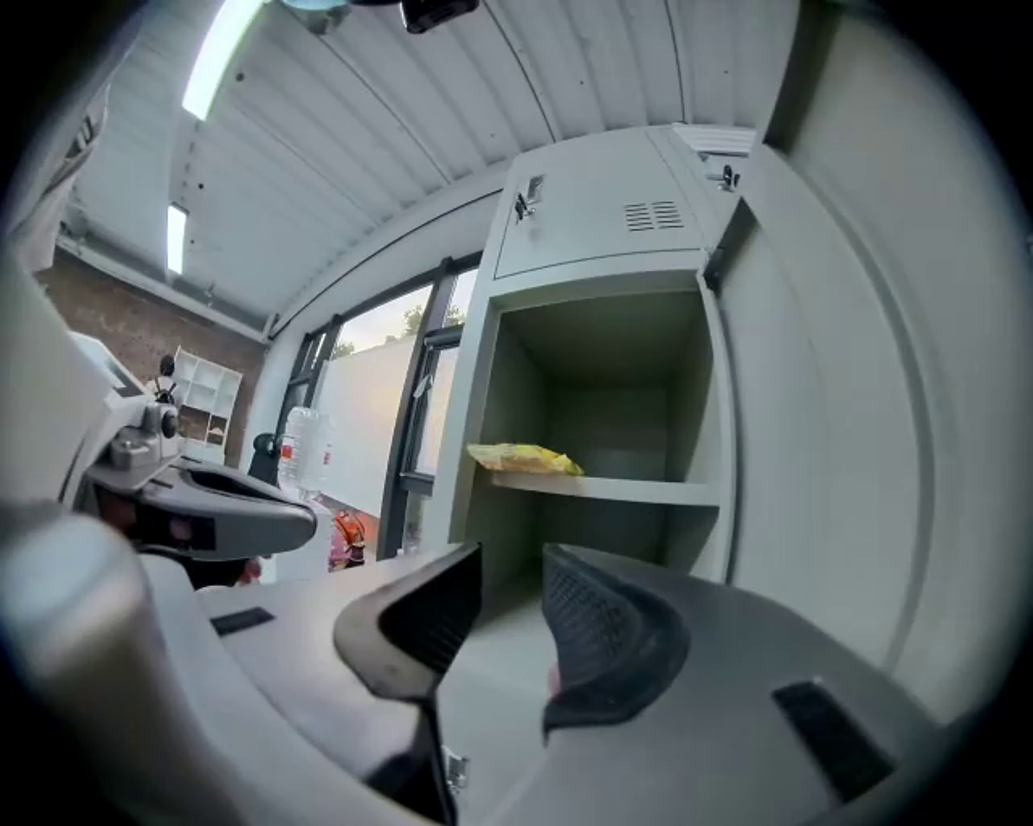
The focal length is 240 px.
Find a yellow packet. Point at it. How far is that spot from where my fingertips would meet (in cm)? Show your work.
Where the fingertips would meet: pixel (501, 532), depth ≈ 10.7 cm
Yellow packet: pixel (525, 458), depth ≈ 23.6 cm
Forward = object depth - fingertip depth = 23.6 - 10.7 = 12.9 cm
Right of the fingertips ≈ 1.6 cm
Down from the fingertips ≈ -1.3 cm
Total distance = √(forward² + right² + down²) = √(12.9² + 1.6² + (-1.3)²) = 13.1 cm
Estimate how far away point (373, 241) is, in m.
1.534
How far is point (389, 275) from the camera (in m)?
1.800
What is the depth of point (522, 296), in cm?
27.9
